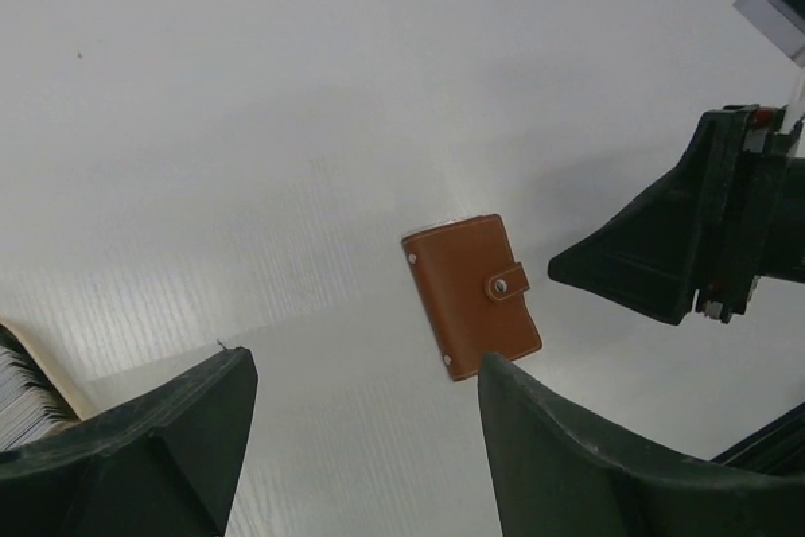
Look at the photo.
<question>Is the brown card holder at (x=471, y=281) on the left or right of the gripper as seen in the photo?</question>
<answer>Right.</answer>
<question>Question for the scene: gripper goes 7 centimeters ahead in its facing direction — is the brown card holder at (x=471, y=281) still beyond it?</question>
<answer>Yes.</answer>
